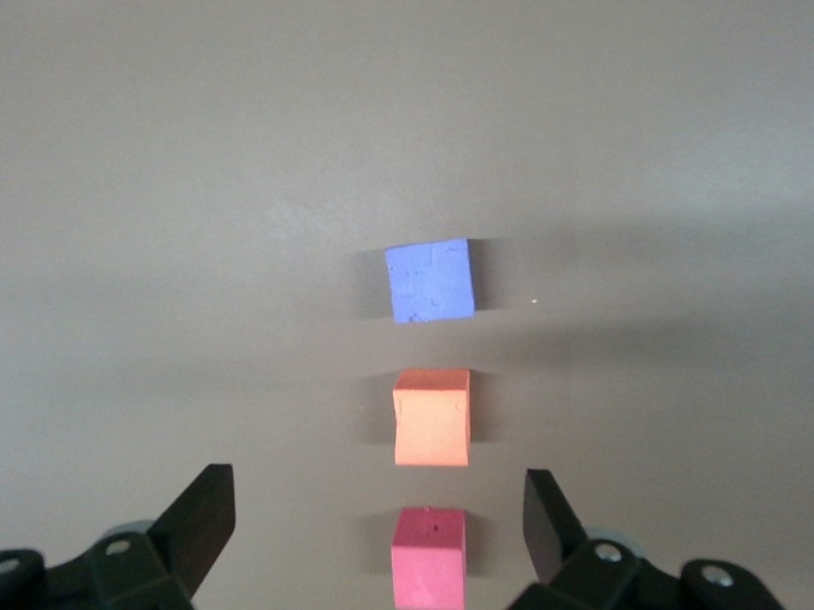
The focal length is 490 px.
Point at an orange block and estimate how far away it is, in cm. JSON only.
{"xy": [433, 417], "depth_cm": 38.5}
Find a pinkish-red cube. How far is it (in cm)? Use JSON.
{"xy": [429, 559], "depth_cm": 41.0}
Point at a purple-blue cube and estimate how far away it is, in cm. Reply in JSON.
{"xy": [431, 281], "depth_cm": 37.0}
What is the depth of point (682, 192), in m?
0.393
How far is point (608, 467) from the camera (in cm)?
43.7
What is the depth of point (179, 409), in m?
0.483
